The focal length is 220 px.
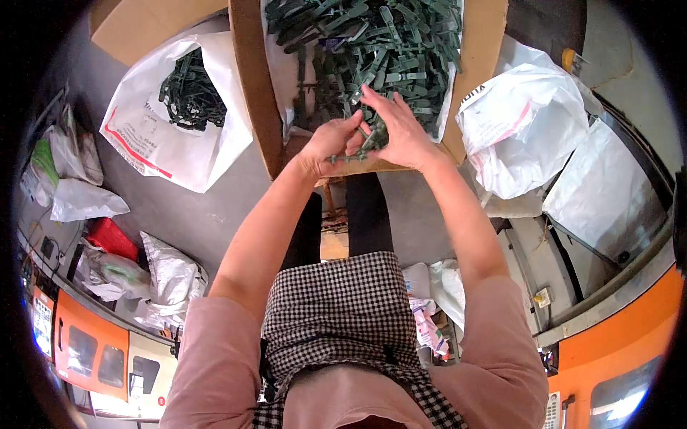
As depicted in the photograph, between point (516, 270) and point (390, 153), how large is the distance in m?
1.044

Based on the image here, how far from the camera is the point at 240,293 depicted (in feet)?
0.806

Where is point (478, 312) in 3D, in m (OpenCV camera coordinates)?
(0.156, 0.114, 0.227)

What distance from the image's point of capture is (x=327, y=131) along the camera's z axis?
1.021ft

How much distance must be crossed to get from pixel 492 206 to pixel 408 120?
662 mm

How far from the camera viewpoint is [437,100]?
492 mm

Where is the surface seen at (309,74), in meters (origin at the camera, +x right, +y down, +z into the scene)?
(-0.111, -0.368, 0.453)

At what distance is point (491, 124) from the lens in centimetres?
35.8

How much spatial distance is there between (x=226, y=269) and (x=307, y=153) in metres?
0.202

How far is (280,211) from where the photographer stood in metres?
0.293

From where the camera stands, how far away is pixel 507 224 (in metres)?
1.041

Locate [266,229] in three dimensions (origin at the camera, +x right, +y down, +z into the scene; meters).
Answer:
(-0.117, 0.010, 0.278)

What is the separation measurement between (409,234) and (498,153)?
2.597 feet

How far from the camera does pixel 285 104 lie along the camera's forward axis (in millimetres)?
510

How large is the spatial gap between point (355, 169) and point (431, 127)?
27.5cm

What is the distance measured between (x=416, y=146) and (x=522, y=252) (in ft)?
3.596

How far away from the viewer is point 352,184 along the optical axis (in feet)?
2.153

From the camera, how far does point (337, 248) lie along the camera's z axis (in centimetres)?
86.6
